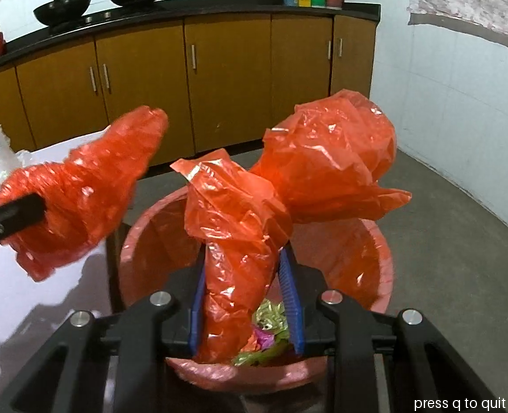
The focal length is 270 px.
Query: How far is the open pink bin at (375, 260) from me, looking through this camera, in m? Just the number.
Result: 0.252
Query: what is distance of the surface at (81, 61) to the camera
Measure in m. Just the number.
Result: 0.796
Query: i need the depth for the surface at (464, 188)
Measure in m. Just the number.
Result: 1.104
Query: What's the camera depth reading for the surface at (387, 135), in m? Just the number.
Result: 0.098
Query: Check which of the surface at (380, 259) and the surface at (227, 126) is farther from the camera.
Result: surface at (227, 126)
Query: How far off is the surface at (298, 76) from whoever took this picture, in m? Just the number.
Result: 1.260
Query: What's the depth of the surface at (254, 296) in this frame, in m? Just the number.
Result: 0.091
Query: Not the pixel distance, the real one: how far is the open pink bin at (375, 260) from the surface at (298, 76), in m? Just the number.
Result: 1.241
